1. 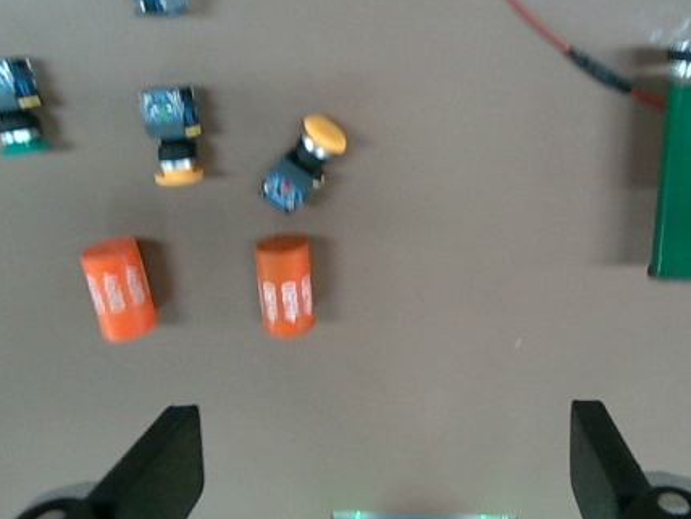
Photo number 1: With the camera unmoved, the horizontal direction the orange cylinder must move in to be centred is right.
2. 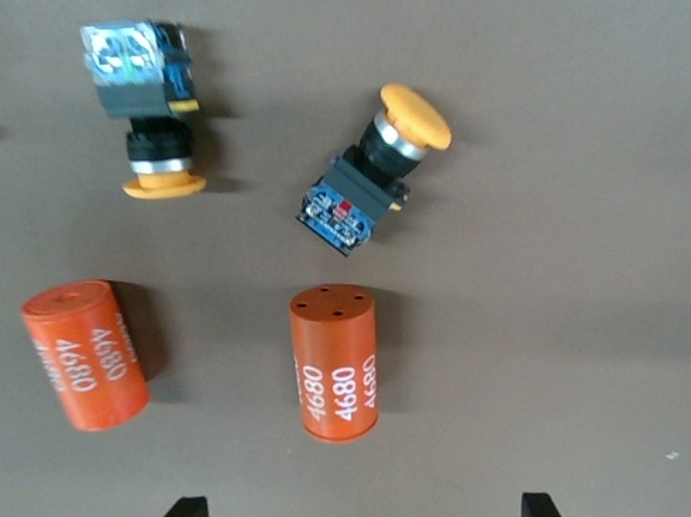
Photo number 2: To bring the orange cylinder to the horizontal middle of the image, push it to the right.
